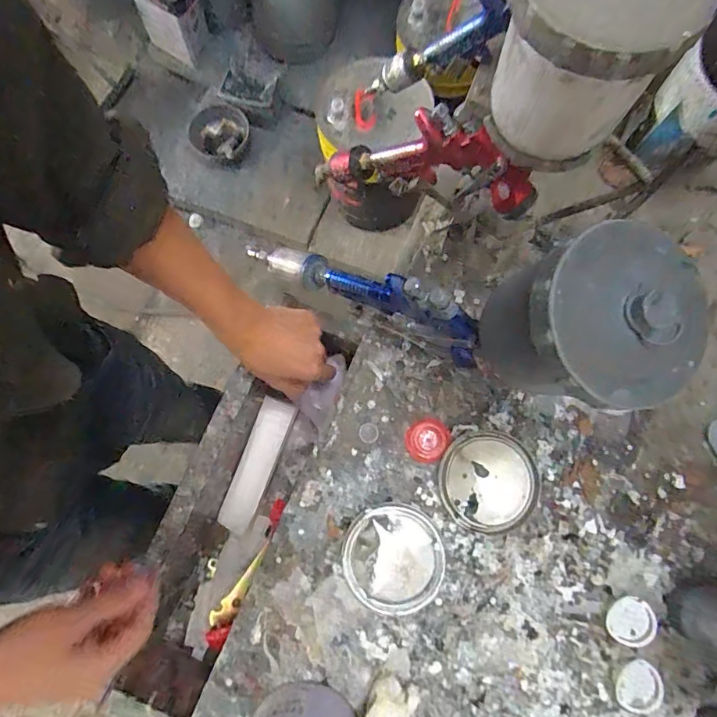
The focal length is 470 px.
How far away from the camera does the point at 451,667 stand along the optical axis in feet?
1.436

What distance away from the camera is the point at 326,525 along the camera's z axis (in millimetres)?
469

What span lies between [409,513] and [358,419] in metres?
0.104

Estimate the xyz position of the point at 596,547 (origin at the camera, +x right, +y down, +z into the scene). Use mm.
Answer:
(234, 186, 467)

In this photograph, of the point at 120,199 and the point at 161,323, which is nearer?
the point at 120,199

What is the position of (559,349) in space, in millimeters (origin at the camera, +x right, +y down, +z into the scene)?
(104, -5, 244)

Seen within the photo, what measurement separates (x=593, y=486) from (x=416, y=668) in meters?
0.245

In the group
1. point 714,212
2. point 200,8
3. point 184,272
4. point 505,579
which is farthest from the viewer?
point 200,8

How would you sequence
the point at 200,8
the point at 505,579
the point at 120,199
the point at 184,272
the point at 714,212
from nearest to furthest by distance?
the point at 120,199
the point at 184,272
the point at 505,579
the point at 714,212
the point at 200,8

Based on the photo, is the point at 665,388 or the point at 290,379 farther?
the point at 290,379

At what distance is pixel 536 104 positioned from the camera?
11.24 inches

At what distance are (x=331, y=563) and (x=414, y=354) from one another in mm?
225

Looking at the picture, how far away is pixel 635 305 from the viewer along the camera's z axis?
0.247m

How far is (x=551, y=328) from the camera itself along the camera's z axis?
0.798ft

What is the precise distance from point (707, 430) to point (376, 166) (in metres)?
0.438

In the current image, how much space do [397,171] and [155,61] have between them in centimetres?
142.2

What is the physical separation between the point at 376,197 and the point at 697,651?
1.137 metres

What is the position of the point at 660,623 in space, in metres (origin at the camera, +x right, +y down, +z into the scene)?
(0.288, 0.253, 0.453)

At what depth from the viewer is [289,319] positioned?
20.09 inches

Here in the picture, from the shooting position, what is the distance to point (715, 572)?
463 mm

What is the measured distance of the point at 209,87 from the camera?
145.9 cm

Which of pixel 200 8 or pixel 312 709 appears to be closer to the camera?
pixel 312 709

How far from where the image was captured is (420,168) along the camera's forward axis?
0.475m
